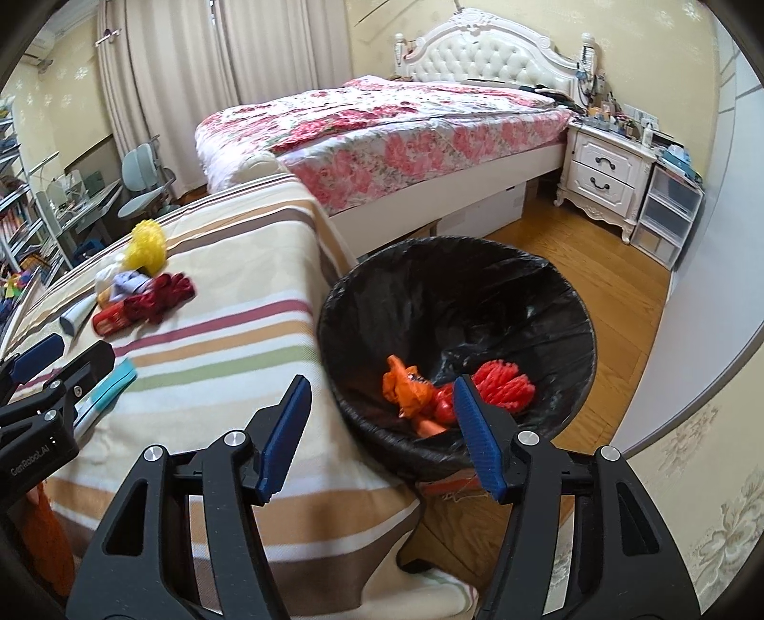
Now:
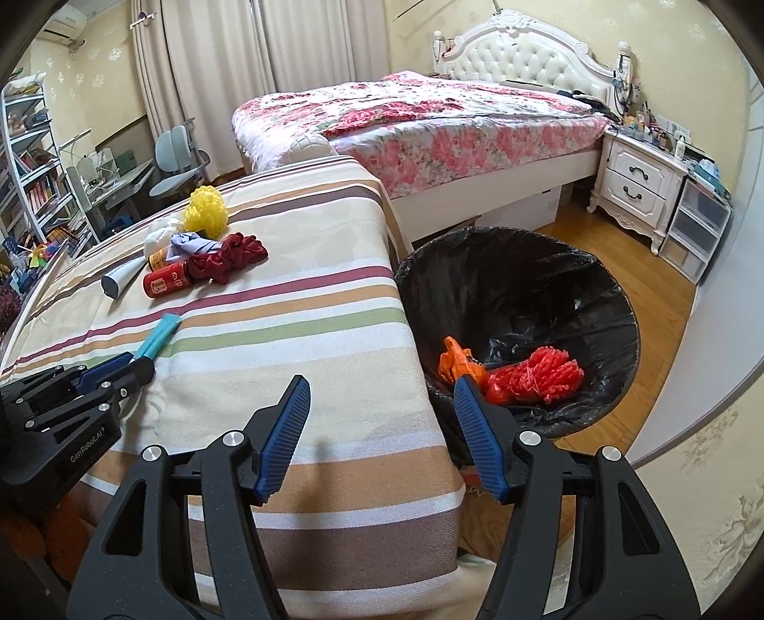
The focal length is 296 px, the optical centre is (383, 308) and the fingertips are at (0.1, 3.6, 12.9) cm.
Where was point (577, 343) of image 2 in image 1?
[528, 355]
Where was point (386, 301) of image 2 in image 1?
[295, 338]
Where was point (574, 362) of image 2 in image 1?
[523, 377]
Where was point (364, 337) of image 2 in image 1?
[273, 378]
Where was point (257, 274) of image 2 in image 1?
[186, 312]
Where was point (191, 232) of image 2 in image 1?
[132, 271]
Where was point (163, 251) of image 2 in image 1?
[108, 290]
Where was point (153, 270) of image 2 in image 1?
[102, 308]
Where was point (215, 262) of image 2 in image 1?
[147, 303]
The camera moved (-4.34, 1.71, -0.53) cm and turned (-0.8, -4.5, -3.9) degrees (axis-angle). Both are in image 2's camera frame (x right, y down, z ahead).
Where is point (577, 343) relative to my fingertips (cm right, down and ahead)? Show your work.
Same point in image 1: (528, 355)
Lens distortion: too large to triangulate
Depth by eye ≈ 27.9 cm
Right of the camera ≈ 21.9 cm
Down from the camera ≈ 4.0 cm
From the fingertips = (right, down, depth) − fingertips = (21.9, 4.0, 27.9) − (0.1, 3.6, 12.9) = (21.8, 0.4, 15.0) cm
Between the fingers? no
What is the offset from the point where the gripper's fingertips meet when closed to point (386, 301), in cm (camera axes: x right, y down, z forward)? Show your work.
Same point in image 1: (295, 338)
Lens distortion: small
Without the rotation = (295, 338) rotated by (0.8, 4.5, 3.9) degrees = (318, 328)
Parallax in x = 318 − 386 = -68 px
Pixels from centre = 318 − 383 = -65 px
Depth = (focal length × move right − pixels from centre × move ahead) ÷ parallax = (296 × (-4.34) − (-65) × (-0.53)) ÷ (-68) = (-1284.64 − 34.45) ÷ (-68) = -1319.09 ÷ (-68) = 19.4 cm
Right of the camera = (x − centre x) × depth ÷ focal length = (386 − 383) × 19.4 ÷ 296 = 0.2 cm
Down from the camera = (y − centre y) × depth ÷ focal length = (301 − 308) × 19.4 ÷ 296 = -0.5 cm
From the fingertips = (right, down, depth) − fingertips = (0.2, -0.5, 19.4) − (0.1, 3.6, 12.9) = (0.1, -4.1, 6.5) cm
Between the fingers? no
